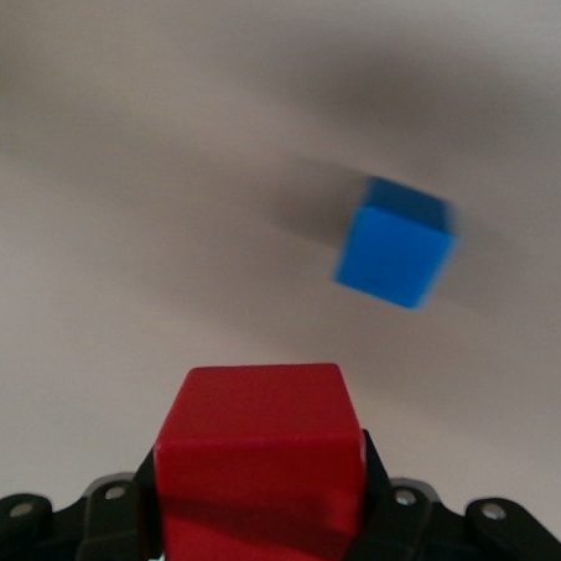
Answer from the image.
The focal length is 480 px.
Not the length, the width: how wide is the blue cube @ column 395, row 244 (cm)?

roughly 5.2 cm

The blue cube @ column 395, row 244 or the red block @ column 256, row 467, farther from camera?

the blue cube

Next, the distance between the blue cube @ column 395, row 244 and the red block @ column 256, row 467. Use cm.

roughly 15.5 cm

